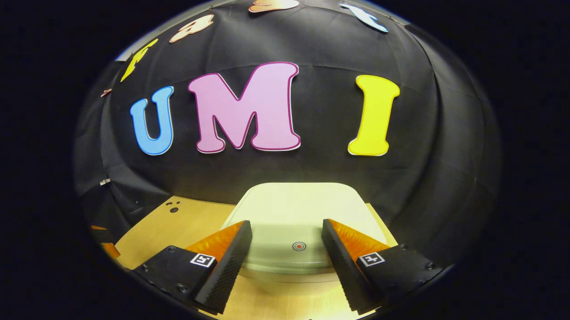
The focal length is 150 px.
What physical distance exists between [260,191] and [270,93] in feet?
0.922

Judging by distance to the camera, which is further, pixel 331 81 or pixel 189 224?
pixel 189 224

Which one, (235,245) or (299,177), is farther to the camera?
(299,177)

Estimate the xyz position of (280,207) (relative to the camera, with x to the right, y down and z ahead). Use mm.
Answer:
(-7, 79, 204)

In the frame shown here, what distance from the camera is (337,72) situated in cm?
31.0

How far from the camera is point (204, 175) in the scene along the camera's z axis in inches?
19.86

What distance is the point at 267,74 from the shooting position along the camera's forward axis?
324mm

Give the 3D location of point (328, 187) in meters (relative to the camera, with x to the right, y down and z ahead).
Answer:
(0.081, 0.058, 0.258)

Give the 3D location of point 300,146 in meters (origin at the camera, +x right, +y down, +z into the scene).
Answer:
(0.046, -0.043, 0.419)

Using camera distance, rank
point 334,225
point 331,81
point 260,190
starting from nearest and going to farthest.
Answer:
point 334,225
point 260,190
point 331,81

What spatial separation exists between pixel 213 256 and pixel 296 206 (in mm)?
150

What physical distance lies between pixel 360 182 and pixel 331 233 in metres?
0.431

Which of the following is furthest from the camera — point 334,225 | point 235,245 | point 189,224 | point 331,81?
point 189,224

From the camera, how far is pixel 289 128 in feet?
1.290

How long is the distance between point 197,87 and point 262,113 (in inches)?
9.48

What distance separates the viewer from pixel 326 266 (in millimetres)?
98

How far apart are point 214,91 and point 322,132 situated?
0.345 meters

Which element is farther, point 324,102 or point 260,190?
point 324,102

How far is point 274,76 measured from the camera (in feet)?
1.068

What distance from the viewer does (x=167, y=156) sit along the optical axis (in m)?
0.454

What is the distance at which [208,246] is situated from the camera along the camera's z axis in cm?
8.2

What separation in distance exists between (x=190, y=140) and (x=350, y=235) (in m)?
0.521

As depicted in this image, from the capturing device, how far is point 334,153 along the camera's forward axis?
0.425 m
